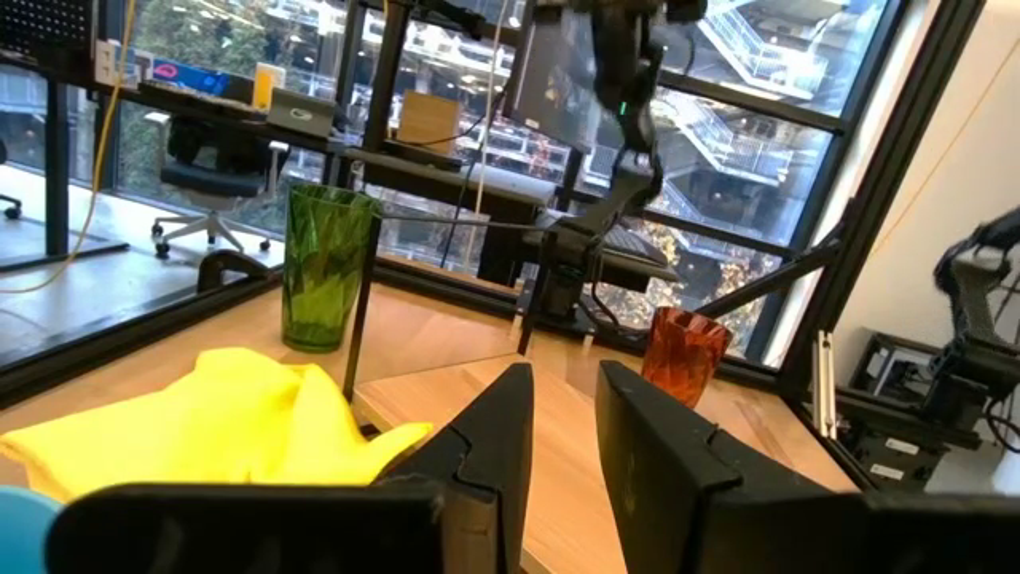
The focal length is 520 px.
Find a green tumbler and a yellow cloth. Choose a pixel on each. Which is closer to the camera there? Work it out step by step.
Green tumbler: at (330, 214), depth ≈ 46.1 cm
Yellow cloth: at (249, 423), depth ≈ 32.8 cm
Comparison: 32.8 < 46.1
Answer: yellow cloth
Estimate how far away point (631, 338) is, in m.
0.740
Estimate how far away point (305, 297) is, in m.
0.483
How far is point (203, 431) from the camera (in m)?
0.302
